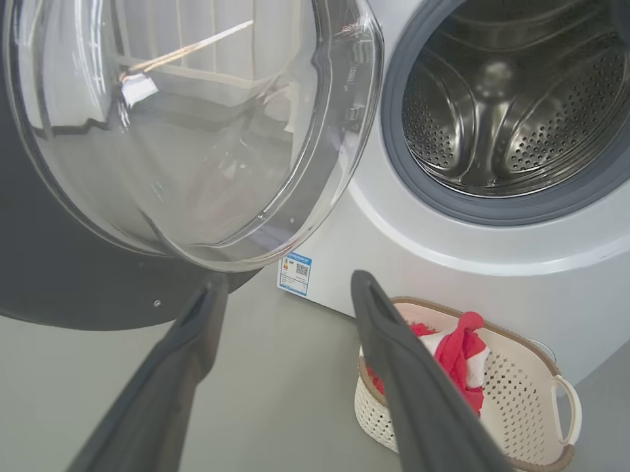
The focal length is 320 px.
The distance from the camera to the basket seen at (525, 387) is 563 mm.
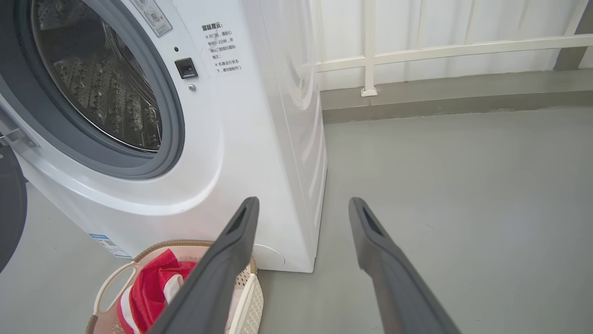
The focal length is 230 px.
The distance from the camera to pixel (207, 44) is 244 mm.
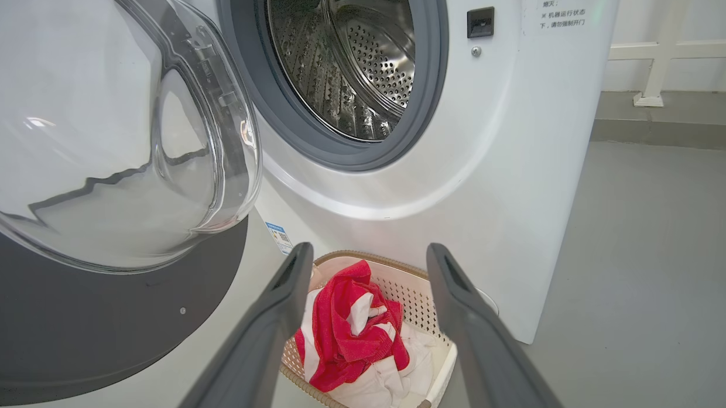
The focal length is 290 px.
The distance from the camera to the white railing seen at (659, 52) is 791 mm.
